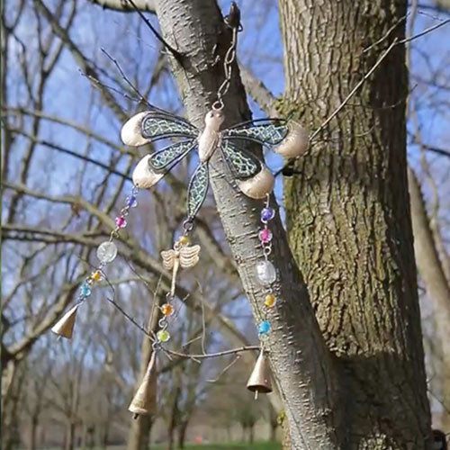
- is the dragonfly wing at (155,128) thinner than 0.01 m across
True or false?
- false
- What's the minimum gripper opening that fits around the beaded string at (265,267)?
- 0.015 m
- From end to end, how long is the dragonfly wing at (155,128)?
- 0.063 m
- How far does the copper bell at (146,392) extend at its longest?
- 0.056 m
